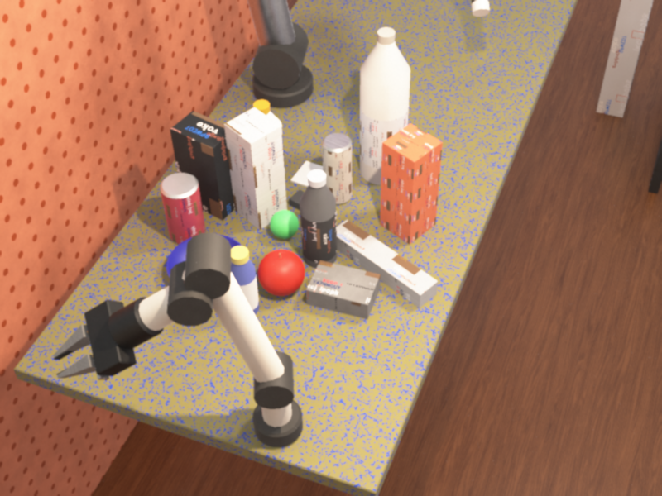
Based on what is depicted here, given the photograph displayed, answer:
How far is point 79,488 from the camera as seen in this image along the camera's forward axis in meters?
2.299

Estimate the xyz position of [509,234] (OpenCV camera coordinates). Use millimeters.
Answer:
(552, -42, 2967)

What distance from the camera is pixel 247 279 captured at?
1538 millimetres

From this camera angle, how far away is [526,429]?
247.6 cm

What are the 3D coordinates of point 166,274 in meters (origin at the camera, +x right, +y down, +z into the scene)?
(-0.287, 0.047, 1.673)

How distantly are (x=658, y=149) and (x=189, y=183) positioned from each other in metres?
2.087

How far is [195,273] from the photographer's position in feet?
3.771

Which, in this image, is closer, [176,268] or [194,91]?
[176,268]

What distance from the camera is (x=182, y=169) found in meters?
1.736

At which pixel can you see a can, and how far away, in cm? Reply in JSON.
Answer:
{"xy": [338, 165], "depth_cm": 171.5}

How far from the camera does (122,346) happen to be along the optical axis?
123.9 cm

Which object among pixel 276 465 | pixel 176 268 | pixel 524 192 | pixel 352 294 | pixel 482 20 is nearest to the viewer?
pixel 176 268

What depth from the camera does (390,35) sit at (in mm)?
1624

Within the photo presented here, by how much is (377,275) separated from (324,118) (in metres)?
0.482

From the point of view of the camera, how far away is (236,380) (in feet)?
4.965

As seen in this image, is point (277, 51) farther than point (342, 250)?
Yes

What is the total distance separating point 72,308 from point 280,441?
1.504 ft

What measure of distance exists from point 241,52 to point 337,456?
140.6 cm
